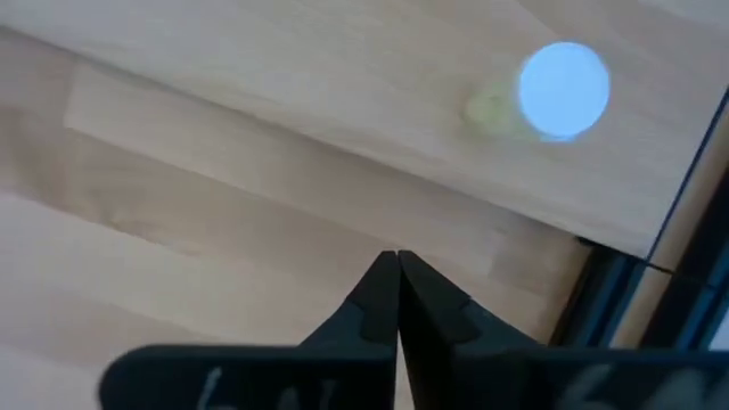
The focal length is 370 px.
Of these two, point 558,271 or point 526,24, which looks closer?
point 526,24

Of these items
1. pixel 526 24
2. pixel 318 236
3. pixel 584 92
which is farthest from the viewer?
pixel 318 236

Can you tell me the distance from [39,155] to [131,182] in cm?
5.3

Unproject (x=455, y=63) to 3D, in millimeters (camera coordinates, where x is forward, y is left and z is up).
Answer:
(160, -40, 61)

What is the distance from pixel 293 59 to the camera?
16.0 centimetres

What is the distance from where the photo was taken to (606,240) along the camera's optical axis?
0.572 feet

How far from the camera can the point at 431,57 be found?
16.0 centimetres

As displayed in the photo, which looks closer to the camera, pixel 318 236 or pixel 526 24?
pixel 526 24

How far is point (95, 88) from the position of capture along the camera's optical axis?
0.666 ft

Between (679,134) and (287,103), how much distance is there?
0.176m

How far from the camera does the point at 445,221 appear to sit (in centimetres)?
21.5

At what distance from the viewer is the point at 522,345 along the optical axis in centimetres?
5.8

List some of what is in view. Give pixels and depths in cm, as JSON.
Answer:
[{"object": "yellowish bottle", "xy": [560, 92], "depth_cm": 10.1}]

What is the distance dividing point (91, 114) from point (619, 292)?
306 mm

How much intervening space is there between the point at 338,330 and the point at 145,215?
0.641ft

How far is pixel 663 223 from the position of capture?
173 mm

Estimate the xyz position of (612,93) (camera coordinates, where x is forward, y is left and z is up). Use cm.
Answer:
(16.2, -11.0, 4.9)

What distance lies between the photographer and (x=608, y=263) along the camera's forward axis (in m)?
0.202
